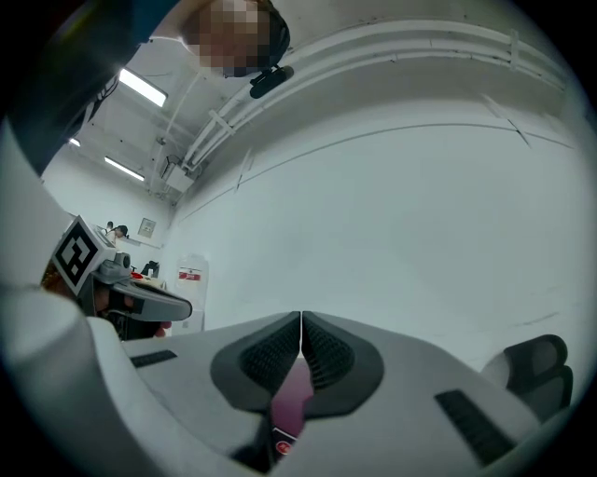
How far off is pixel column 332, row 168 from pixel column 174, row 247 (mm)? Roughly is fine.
3281 mm.
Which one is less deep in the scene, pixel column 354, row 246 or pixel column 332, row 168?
Pixel column 354, row 246.
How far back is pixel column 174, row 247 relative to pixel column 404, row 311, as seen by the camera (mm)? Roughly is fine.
1947 mm.
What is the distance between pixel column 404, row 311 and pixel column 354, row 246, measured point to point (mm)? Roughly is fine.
324 mm.
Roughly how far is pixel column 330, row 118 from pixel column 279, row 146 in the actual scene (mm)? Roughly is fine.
577 mm.
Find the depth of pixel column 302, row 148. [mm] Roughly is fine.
1007 mm.
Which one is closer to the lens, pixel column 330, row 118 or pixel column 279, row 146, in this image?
Pixel column 330, row 118.
